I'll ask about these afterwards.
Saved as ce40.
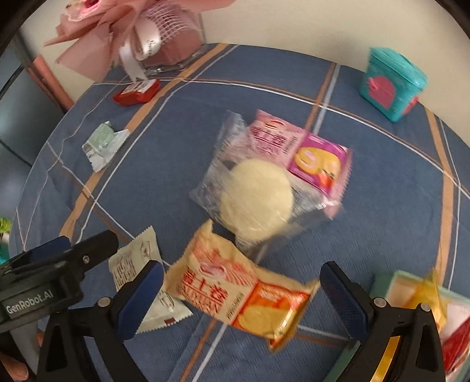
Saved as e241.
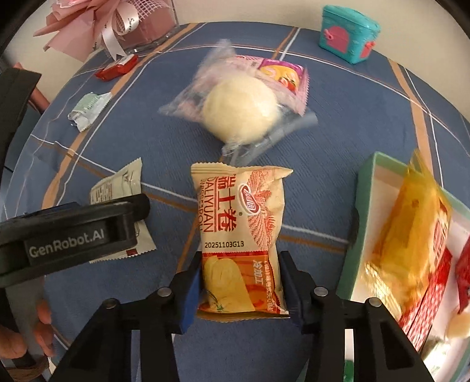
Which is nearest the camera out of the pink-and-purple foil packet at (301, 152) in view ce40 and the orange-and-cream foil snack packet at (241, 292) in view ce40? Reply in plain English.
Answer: the orange-and-cream foil snack packet
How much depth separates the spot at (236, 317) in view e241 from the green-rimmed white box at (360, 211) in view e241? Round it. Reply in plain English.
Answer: The green-rimmed white box at (360, 211) in view e241 is 2 cm farther back.
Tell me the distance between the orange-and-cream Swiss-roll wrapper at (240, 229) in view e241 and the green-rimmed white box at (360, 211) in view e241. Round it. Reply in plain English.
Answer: That's roughly 9 cm.
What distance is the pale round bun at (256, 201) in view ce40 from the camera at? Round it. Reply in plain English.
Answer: I'd say 12 cm.
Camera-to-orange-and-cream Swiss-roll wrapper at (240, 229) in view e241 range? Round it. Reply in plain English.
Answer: Its depth is about 9 cm.
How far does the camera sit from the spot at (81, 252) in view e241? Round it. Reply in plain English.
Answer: Roughly 7 cm.
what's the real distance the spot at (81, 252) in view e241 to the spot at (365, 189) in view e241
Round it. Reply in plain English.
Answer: Roughly 17 cm.
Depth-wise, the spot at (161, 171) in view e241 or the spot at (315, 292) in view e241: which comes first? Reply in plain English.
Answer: The closer one is the spot at (315, 292) in view e241.
